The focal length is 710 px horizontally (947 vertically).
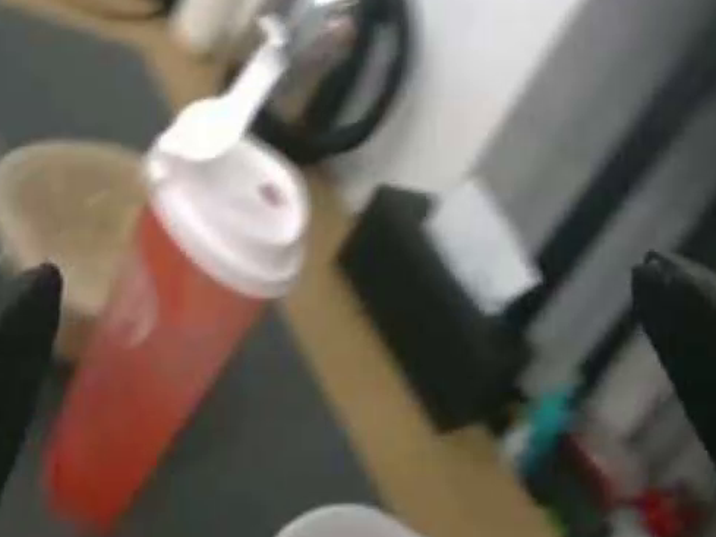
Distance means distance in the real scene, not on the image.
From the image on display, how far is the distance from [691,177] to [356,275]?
28.62 inches

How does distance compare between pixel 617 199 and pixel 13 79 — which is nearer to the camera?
pixel 13 79

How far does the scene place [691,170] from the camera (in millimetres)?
1248

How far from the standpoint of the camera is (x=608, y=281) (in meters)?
1.356

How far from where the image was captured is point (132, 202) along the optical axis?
0.550 metres

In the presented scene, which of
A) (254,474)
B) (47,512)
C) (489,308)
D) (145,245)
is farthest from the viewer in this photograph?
(489,308)

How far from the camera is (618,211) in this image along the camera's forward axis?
35.73 inches

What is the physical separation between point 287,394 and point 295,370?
0.030 meters

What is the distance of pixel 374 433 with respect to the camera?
691mm

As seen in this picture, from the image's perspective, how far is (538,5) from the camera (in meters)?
0.828

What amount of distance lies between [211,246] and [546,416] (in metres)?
0.874

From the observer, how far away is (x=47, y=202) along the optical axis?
487 mm

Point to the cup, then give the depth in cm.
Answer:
(174,321), 34.6 cm

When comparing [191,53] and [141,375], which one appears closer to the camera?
[141,375]

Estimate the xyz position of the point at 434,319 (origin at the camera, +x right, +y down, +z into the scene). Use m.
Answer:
(0.078, 0.040, 0.770)

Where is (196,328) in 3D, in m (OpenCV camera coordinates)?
(-0.080, 0.022, 0.347)

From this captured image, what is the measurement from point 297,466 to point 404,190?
1.121 ft

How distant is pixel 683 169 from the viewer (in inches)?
48.70
